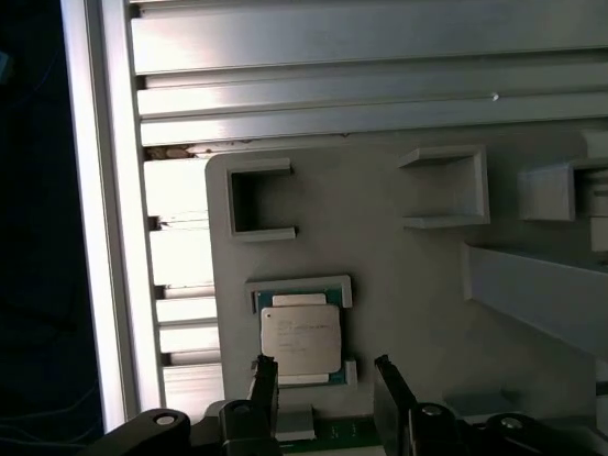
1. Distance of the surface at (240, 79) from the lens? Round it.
25 centimeters
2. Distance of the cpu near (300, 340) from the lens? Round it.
23 centimeters
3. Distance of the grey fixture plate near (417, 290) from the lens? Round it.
25 centimeters
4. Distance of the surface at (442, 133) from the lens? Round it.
25 centimeters
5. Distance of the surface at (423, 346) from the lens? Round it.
25 centimeters
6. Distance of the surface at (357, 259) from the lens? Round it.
25 centimeters
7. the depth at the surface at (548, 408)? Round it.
25 centimeters
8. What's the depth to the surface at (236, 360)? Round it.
25 centimeters
